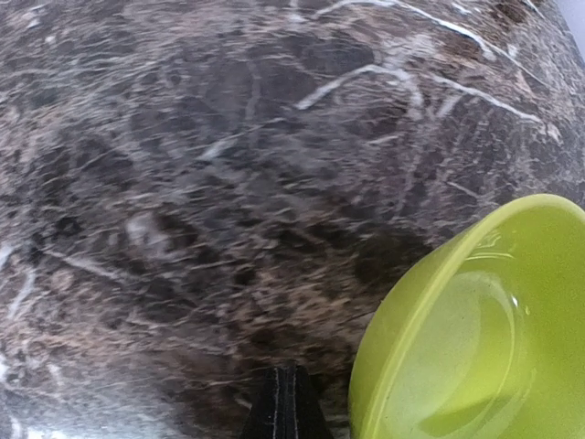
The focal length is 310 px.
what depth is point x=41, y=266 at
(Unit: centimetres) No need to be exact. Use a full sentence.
As far as I can tell, point x=41, y=266 is 9 centimeters from the camera.
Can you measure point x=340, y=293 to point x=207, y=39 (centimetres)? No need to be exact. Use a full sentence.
Measured point to point, point x=340, y=293 and point x=207, y=39 are 11 centimeters apart.
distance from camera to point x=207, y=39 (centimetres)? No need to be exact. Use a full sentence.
The camera sees point x=207, y=39 at a depth of 11 centimeters.
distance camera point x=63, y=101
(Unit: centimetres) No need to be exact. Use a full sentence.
In camera coordinates, point x=63, y=101 has a depth of 10 centimeters.
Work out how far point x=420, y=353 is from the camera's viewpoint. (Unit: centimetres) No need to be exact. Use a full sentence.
Point x=420, y=353 appears at a camera distance of 10 centimeters.
